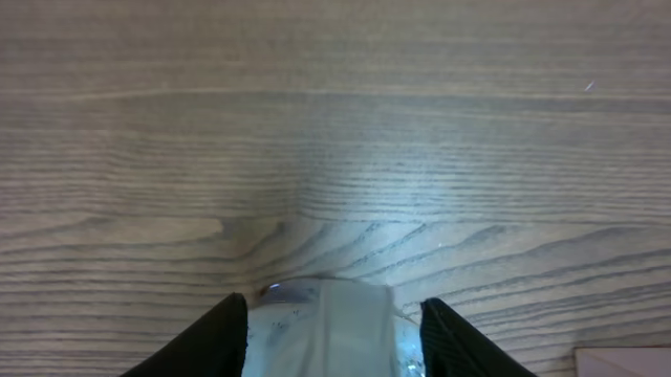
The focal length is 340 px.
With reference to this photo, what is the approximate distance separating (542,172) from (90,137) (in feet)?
1.02

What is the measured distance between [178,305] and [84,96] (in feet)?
0.52

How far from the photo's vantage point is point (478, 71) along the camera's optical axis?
9.64 inches

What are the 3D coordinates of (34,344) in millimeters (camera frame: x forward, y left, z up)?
(207, 186, -94)

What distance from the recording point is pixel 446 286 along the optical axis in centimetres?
22.1

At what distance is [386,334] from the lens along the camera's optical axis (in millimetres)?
205

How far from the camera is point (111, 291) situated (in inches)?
8.40

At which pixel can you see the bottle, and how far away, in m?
(327,334), 0.202 m

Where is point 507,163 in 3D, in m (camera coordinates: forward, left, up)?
(0.235, -0.119, 0.018)

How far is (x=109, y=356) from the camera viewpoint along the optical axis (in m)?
0.21

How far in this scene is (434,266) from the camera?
0.22 metres

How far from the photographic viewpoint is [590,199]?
9.19 inches

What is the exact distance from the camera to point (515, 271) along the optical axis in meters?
0.22

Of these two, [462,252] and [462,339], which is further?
[462,252]

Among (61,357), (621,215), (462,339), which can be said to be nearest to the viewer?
(462,339)

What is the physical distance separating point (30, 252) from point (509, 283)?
31.0 centimetres

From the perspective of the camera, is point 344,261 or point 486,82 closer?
point 344,261

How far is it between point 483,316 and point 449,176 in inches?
3.71
